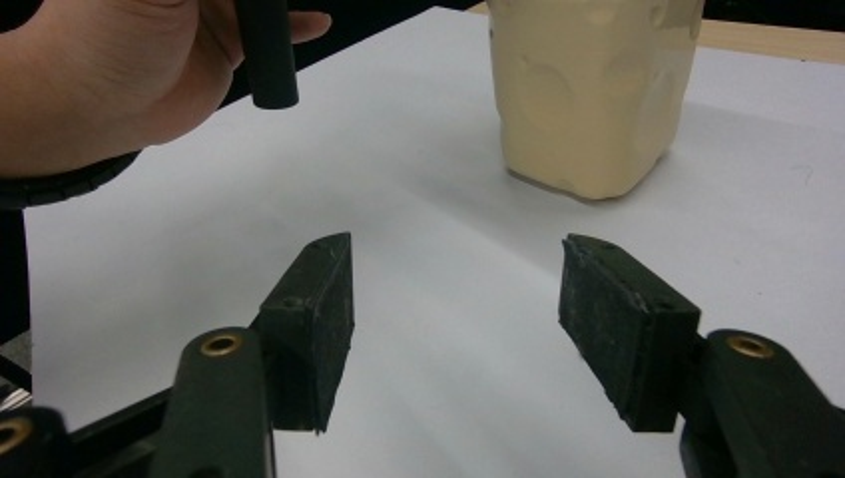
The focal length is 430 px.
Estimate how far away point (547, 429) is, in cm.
15.8
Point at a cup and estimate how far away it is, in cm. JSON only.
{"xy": [594, 90], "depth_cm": 18.9}
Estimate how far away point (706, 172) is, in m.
0.236
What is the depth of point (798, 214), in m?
0.203
